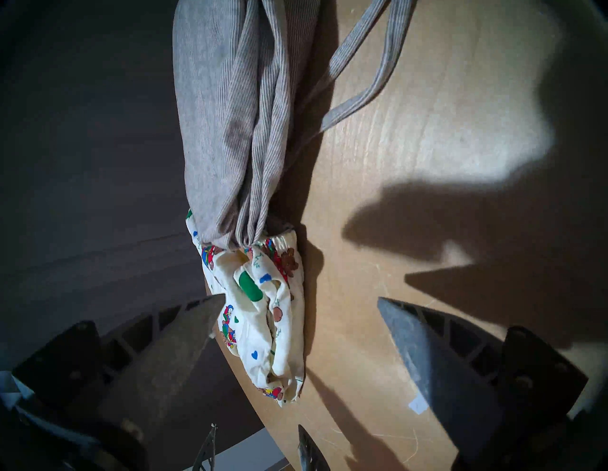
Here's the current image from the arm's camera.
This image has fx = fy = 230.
camera depth of the bear shorts at (x=264, y=313) (cm): 19.4
distance camera to point (x=205, y=153) (cm): 19.3
excess range of point (x=278, y=248) relative to the grey shorts at (x=223, y=115) (cm): 5.4
